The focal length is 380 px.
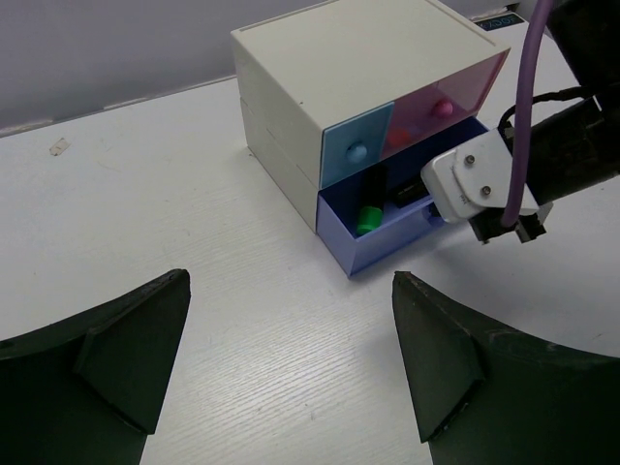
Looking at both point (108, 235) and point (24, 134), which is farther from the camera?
point (24, 134)

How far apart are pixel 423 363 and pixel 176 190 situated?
16.81 inches

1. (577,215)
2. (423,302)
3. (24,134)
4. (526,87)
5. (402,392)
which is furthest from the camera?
(24,134)

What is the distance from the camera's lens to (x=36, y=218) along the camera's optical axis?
453 mm

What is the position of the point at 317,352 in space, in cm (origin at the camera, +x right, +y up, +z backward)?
(1.4, -11.3, -37.2)

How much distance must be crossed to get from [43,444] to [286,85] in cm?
32.2

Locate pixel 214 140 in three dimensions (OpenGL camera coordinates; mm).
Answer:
(-122, 131, -524)

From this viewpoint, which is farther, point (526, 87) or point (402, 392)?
point (402, 392)

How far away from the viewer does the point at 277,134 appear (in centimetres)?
39.5

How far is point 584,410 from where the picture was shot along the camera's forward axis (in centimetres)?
5.1

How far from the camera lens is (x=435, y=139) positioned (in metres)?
0.503

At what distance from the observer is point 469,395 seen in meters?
0.079

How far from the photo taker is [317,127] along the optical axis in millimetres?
315

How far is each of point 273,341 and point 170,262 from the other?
148 millimetres

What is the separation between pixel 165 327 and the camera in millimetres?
125

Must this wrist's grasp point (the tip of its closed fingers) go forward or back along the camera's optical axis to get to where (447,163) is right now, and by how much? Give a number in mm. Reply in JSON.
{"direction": "forward", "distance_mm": 73}

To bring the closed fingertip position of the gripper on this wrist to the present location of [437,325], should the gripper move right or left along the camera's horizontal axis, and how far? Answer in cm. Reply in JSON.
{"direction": "right", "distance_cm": 4.0}

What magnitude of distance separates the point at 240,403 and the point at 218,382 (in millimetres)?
29

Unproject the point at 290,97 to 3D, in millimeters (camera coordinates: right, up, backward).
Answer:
(-11, 122, -334)

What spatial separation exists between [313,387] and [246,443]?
75 millimetres

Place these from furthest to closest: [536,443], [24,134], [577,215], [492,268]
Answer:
[24,134] > [577,215] > [492,268] > [536,443]

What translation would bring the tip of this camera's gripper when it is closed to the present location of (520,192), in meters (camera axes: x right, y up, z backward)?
(0.122, 0.040, -0.053)

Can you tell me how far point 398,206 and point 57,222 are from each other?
1.345ft

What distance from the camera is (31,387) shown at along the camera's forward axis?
0.065m

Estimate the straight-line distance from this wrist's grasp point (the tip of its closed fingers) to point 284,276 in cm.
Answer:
26.7

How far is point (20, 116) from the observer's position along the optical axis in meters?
0.560

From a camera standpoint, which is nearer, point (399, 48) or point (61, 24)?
point (399, 48)
